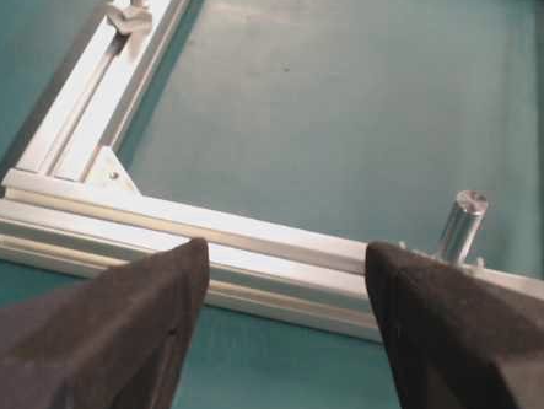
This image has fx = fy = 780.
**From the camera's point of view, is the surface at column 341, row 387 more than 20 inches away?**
No

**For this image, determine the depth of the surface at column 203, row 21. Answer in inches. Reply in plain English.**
Around 19.3 inches.

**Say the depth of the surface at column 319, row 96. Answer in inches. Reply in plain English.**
Maybe 17.9 inches.

